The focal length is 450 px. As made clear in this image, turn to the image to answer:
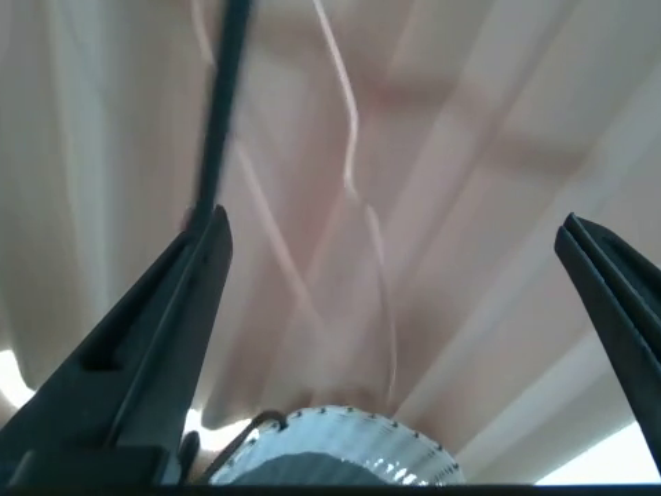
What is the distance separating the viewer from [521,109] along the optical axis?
1.573 ft

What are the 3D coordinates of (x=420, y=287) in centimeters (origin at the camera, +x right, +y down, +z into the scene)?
(14.3, 6.1, 69.6)

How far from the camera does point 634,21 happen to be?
16.10 inches

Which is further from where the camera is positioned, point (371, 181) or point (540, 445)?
point (540, 445)

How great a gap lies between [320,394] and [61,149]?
24.24 inches

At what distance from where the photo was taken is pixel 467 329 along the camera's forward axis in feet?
2.47

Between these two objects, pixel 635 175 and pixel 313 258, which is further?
pixel 313 258

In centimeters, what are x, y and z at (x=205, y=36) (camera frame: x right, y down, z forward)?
(-13.3, -22.8, 49.1)

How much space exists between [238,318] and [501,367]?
1.596ft

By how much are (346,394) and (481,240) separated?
0.46m

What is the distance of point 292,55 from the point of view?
47.4cm

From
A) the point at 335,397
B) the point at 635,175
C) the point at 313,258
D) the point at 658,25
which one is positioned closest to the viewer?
the point at 658,25

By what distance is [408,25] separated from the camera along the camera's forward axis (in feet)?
1.44

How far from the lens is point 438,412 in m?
0.93

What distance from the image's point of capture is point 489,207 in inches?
22.66

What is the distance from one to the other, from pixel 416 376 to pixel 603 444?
43.7cm

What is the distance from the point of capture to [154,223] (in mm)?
674

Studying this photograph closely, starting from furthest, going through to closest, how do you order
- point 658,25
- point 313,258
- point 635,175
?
point 313,258
point 635,175
point 658,25

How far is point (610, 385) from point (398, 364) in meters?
0.41

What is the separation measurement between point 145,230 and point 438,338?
1.660 ft

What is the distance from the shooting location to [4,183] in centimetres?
65.9

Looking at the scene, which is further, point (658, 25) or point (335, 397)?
point (335, 397)

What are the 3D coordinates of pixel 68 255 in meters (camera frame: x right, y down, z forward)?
(-0.416, 0.012, 0.745)
